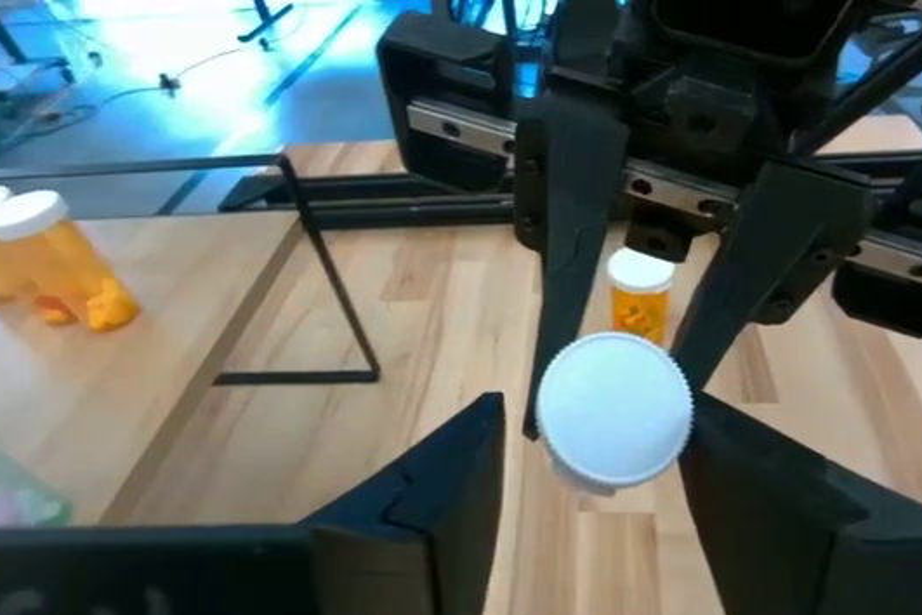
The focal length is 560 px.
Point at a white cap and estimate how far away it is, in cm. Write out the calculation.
Position in the image: (617, 409)
Edge pixels: (579, 337), (649, 479)
Apparent span = √((649 − 579)² + (479 − 337)²) = 158 px
Real span ≈ 2.6 cm
Depth = focal length × real span / apparent span = 560 × 2.6 / 158 = 9.2 cm
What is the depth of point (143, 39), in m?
3.598
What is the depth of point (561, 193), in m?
0.141
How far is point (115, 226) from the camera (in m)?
0.320
